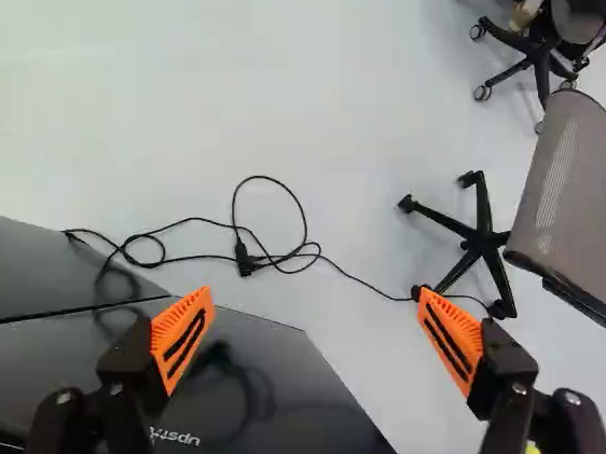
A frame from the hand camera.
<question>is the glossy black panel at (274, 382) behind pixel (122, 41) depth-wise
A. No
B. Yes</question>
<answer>A</answer>
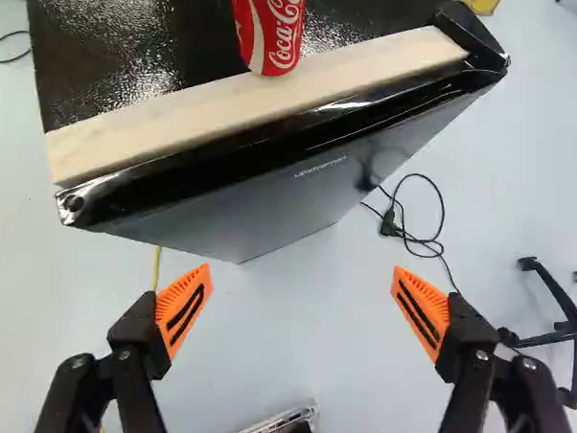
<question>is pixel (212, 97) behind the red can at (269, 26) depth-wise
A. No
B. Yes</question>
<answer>B</answer>
